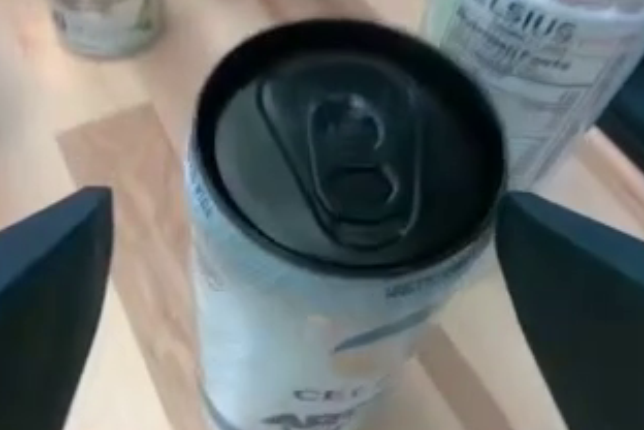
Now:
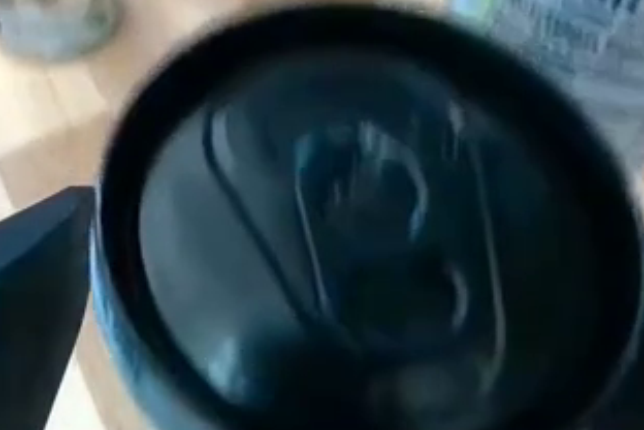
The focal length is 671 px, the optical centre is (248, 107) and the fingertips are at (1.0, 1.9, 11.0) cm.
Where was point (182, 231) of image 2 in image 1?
[239, 150]
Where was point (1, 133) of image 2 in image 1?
[61, 114]
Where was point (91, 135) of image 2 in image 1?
[137, 118]
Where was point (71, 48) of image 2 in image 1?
[121, 48]
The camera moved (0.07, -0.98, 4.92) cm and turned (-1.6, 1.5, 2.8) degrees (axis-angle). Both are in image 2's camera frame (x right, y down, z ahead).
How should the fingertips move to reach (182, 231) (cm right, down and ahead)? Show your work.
Match in image 1: (239, 150)
Lens distortion: small
With the camera's turn undone = (239, 150) rotated by (1.6, -1.5, -2.8) degrees = (223, 132)
Disparity in y = 132 − 231 = -99 px
Pixels from centre = 132 − 107 = 25 px
Depth = (focal length × move down − pixels from centre × move ahead) ÷ disparity = (671 × (-0.98) − 25 × 4.92) ÷ (-99) = (-657.58 − 123) ÷ (-99) = -780.58 ÷ (-99) = 7.9 cm
Right of the camera = (x − centre x) × depth ÷ focal length = (182 − 248) × 7.9 ÷ 671 = -0.8 cm
Down from the camera = (y − centre y) × depth ÷ focal length = (231 − 107) × 7.9 ÷ 671 = 1.5 cm
From the fingertips = (right, down, depth) − fingertips = (-0.8, 1.5, 7.9) − (1.0, 1.9, 11.0) = (-1.8, -0.4, -3.1) cm
If I closed now, would that point be between the fingertips? maybe
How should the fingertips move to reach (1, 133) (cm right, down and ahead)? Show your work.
Match in image 1: (61, 114)
Lens distortion: small
With the camera's turn undone = (61, 114) rotated by (1.6, -1.5, -2.8) degrees = (42, 105)
Disparity in x = 42 − 1 = 41 px
Pixels from centre = 42 − 248 = -206 px
Depth = (focal length × move right − pixels from centre × move ahead) ÷ disparity = (671 × 0.07 − (-206) × 4.92) ÷ 41 = (46.97 − (-1013.52)) ÷ 41 = 1060.49 ÷ 41 = 25.9 cm
Right of the camera = (x − centre x) × depth ÷ focal length = (1 − 248) × 25.9 ÷ 671 = -9.5 cm
Down from the camera = (y − centre y) × depth ÷ focal length = (133 − 107) × 25.9 ÷ 671 = 1.0 cm
From the fingertips = (right, down, depth) − fingertips = (-9.5, 1.0, 25.9) − (1.0, 1.9, 11.0) = (-10.5, -0.9, 14.9) cm
If I closed now, would that point be between the fingertips? no
